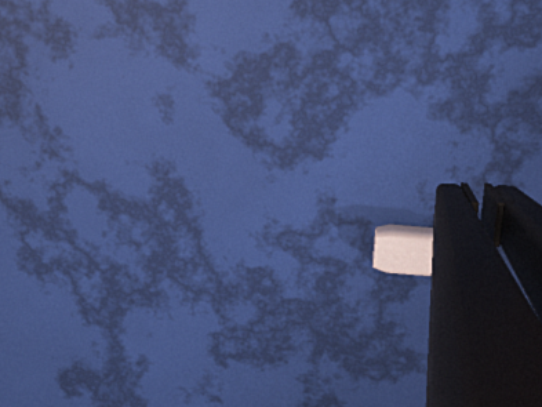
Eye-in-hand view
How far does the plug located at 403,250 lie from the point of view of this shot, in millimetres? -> 220 mm
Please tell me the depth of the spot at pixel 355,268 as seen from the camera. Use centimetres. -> 24.2 cm
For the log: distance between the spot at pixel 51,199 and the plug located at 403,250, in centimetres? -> 16.2 cm
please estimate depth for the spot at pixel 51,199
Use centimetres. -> 25.5 cm
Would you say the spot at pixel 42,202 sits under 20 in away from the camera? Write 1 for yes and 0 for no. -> 1
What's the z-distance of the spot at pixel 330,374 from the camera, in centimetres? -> 26.6 cm
